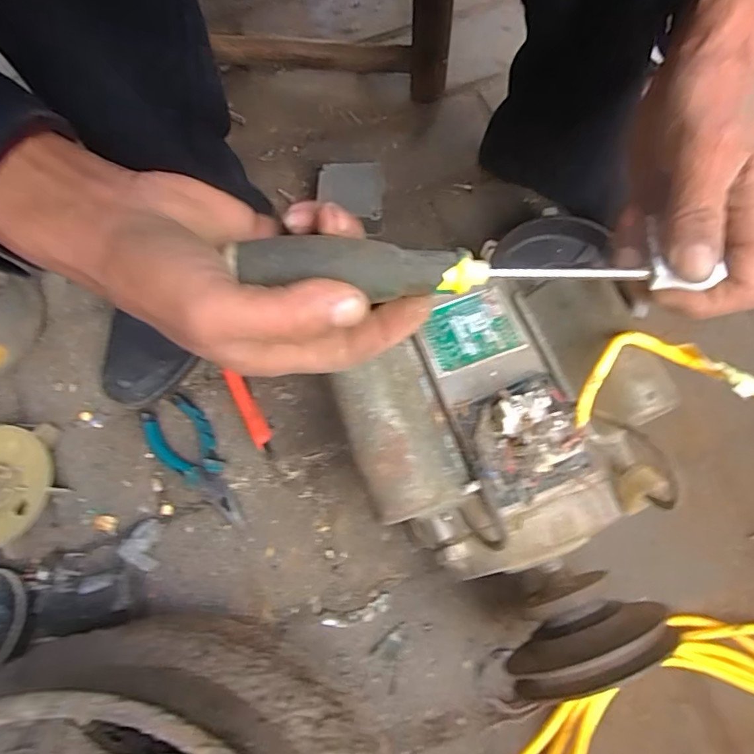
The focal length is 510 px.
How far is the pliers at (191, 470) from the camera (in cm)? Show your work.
Opposite edges: (170, 395), (242, 523)
Real size across the line of sight ≈ 14.0 cm
Apparent size = √((242 - 170)² + (523 - 395)²) = 147 px
Distance from the camera = focal length · real size / apparent size = 510 · 14.0 / 147 = 48.6 cm
